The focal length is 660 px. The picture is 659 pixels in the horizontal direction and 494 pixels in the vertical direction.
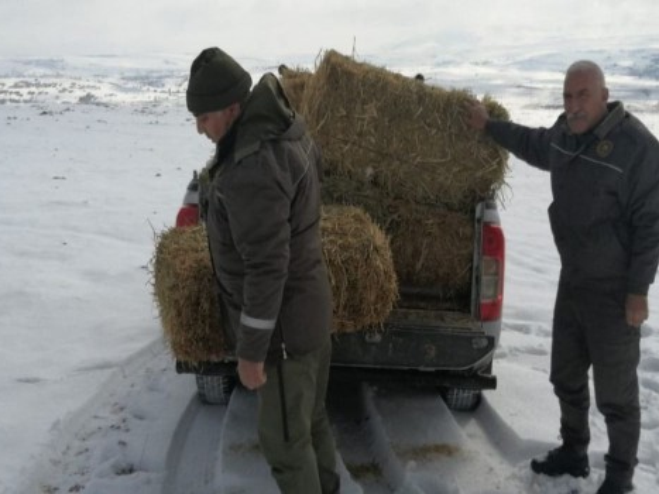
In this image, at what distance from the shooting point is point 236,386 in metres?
4.57

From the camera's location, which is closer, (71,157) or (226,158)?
(226,158)

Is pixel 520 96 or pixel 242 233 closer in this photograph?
pixel 242 233

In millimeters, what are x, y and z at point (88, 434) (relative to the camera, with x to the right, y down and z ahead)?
(-1462, 1133, 4053)

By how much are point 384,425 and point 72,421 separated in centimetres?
194

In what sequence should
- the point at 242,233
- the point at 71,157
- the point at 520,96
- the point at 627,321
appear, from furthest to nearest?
the point at 520,96
the point at 71,157
the point at 627,321
the point at 242,233

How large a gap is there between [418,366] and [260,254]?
1591 mm

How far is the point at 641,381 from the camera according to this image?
488 centimetres

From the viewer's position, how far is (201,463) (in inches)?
147

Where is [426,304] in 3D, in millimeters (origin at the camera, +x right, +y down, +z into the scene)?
(628, 368, 4264)

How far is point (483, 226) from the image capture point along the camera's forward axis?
4.05 m

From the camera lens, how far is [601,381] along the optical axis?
3.37 meters

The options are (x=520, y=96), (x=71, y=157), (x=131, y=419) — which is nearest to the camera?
(x=131, y=419)

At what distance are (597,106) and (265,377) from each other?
6.75 ft

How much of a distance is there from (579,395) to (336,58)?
250 cm

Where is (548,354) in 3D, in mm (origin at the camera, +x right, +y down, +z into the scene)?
(1813, 894, 5457)

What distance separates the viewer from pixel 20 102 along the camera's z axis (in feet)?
146

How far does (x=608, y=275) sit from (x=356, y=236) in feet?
4.25

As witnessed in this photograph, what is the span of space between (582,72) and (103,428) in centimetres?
341

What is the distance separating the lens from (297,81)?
5015mm

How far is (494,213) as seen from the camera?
4.08 meters

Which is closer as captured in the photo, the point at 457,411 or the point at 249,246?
the point at 249,246

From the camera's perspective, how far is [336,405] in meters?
4.50
